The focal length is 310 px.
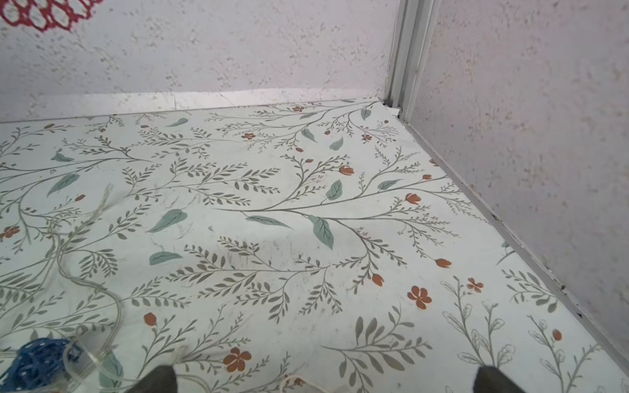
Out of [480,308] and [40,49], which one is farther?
[40,49]

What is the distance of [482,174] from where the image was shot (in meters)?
0.359

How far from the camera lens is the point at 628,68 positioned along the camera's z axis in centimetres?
21.8

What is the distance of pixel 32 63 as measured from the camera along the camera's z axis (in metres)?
0.397

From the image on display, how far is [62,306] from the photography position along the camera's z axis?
0.205m

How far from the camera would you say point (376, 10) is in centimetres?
45.1

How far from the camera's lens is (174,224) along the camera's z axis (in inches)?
10.33

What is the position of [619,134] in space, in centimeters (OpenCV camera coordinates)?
(23.4, -4.4, 22.7)

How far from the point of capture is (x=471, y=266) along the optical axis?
237mm

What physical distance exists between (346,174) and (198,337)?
199 mm

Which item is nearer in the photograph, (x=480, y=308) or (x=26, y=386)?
(x=26, y=386)

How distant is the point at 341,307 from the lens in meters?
0.209

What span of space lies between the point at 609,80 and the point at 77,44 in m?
0.550

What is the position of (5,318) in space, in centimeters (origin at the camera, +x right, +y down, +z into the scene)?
(-19.3, 7.2, 19.8)

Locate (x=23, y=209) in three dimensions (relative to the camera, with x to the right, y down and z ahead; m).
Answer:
(-0.246, 0.011, 0.271)

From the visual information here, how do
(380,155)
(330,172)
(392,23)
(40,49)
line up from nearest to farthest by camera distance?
(330,172) < (380,155) < (40,49) < (392,23)

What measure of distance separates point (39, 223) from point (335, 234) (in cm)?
24.2

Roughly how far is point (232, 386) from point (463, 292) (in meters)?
0.167

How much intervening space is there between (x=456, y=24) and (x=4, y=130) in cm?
53.8

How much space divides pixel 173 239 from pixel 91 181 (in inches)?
4.69

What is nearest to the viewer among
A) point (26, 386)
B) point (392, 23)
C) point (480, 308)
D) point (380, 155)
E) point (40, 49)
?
point (26, 386)

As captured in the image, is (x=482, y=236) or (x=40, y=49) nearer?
(x=482, y=236)

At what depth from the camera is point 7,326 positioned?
194mm
